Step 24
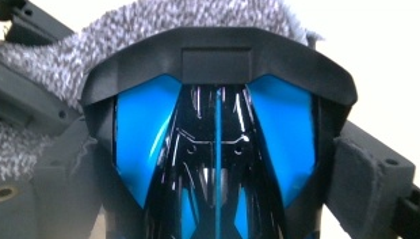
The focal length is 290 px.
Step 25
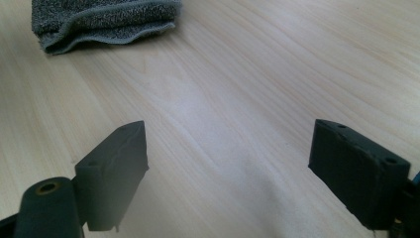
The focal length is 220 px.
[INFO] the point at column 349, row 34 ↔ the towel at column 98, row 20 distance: 24.2 centimetres
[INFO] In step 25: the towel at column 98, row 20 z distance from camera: 20.5 centimetres
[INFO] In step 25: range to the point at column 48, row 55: 22.2 centimetres
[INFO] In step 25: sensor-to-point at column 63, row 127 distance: 18.0 centimetres
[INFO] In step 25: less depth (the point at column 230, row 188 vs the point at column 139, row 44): The point at column 230, row 188
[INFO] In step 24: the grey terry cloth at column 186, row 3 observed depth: 10.3 centimetres
